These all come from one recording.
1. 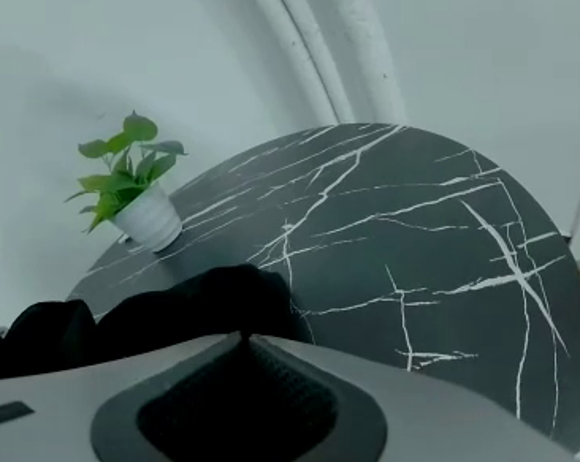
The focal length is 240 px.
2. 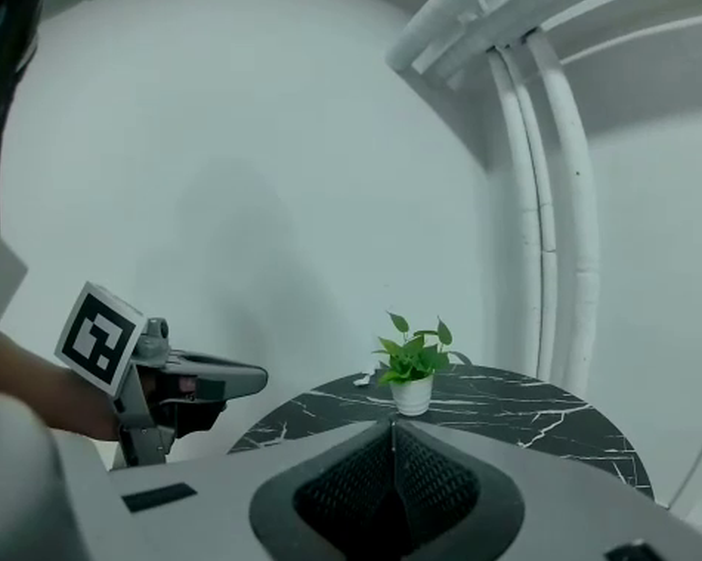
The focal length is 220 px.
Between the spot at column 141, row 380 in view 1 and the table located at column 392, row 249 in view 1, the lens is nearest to the spot at column 141, row 380 in view 1.
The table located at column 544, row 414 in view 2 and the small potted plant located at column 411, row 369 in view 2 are 0.32 meters apart.
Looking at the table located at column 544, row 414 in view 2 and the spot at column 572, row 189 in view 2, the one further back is the spot at column 572, row 189 in view 2.
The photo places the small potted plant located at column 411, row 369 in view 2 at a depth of 0.42 meters.
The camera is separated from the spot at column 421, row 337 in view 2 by 0.50 meters.
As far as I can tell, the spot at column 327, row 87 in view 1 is 0.58 meters from the camera.
